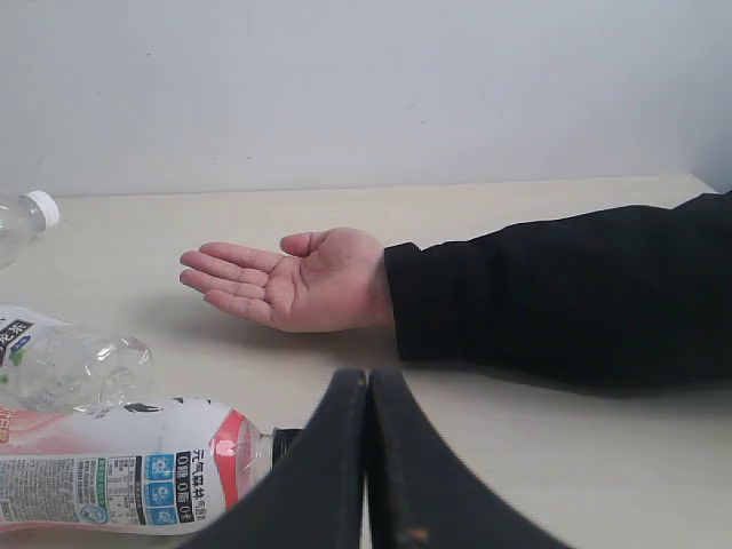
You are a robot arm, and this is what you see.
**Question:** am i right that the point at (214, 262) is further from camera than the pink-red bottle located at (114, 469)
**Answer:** yes

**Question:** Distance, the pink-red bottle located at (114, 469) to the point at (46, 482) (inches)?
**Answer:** 1.2

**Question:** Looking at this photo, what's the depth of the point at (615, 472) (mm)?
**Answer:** 340

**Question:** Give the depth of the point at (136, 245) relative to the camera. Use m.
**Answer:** 0.588

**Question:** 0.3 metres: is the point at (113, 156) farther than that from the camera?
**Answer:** yes

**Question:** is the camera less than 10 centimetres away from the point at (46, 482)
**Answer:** no

